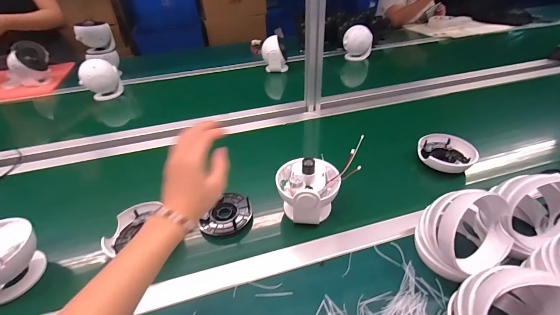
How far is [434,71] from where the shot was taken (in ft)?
5.909

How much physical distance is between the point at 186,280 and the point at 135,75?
6.912 feet

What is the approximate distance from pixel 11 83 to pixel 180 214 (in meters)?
1.456

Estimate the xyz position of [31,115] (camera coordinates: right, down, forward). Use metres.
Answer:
(-1.235, -0.208, 1.357)

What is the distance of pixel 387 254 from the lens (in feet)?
1.492

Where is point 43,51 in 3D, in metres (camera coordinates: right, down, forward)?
(-1.104, -0.495, 1.275)

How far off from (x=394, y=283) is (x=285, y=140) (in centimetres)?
80.8

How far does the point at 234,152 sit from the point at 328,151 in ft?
1.289

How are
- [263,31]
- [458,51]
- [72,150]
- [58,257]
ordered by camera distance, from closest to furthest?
[72,150], [58,257], [458,51], [263,31]

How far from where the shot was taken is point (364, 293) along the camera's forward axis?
1.327ft

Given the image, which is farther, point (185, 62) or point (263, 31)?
point (263, 31)

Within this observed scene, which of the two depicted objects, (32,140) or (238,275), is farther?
(32,140)

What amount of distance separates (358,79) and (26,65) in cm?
143.3

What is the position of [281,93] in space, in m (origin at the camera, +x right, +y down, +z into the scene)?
(0.004, -0.285, 1.222)

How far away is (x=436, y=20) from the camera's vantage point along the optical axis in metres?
1.647

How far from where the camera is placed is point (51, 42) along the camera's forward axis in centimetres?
156.1

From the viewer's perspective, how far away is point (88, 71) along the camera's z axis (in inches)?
37.77

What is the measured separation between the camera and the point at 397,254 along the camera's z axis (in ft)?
1.487

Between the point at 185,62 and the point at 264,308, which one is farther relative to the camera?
the point at 185,62

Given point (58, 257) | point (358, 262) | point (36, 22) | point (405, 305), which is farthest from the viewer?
point (36, 22)

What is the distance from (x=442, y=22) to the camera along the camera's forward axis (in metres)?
1.604

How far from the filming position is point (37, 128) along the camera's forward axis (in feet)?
4.537

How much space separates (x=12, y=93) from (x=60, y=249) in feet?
2.198
